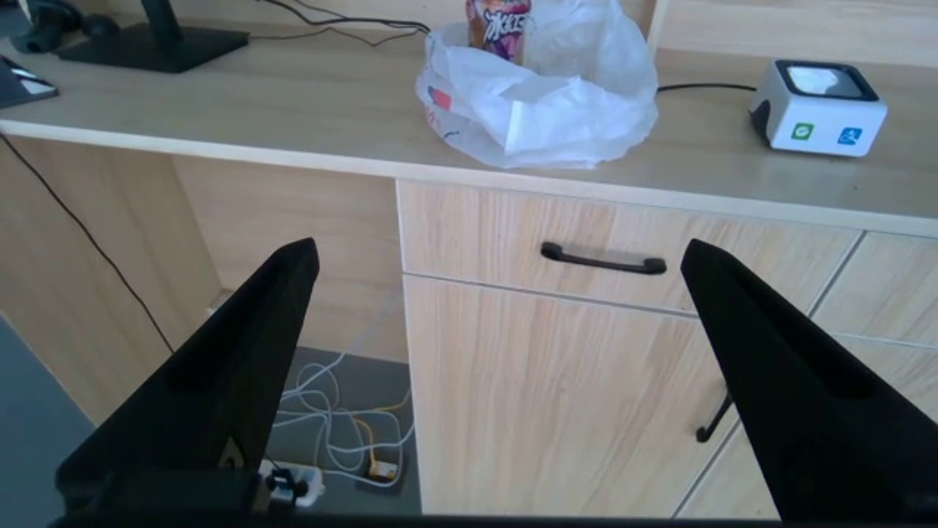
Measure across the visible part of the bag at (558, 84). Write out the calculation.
Physical size ≈ 22.1 cm
Opposite edges: (416, 84), (657, 84)
Size in pixels = 657 - 416 = 241 px
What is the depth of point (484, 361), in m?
0.59
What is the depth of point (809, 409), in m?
0.08
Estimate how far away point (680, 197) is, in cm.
40.8
